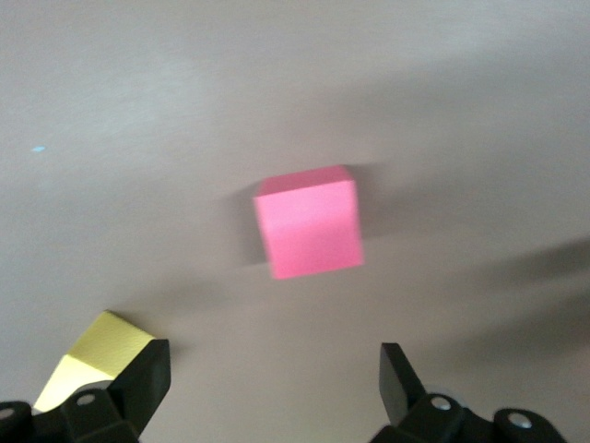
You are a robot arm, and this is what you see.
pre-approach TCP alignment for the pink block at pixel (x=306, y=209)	right by 0.016 meters; up by 0.066 meters
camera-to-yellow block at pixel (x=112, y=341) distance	0.299 meters
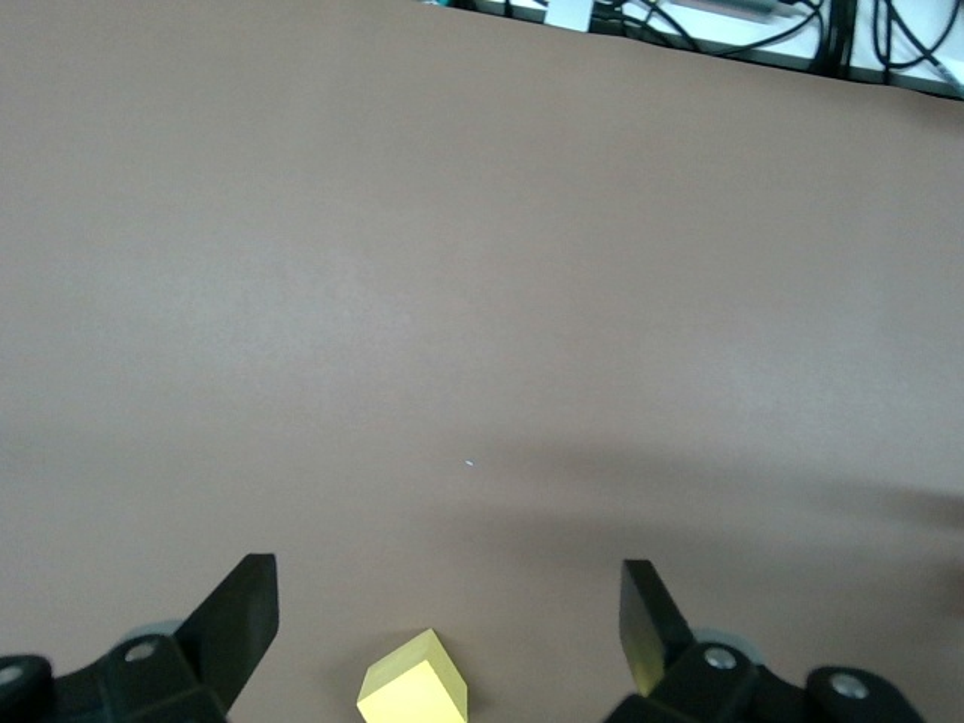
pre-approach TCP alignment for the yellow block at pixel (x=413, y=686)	left by 0.046 meters; down by 0.203 meters
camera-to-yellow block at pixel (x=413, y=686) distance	0.440 meters
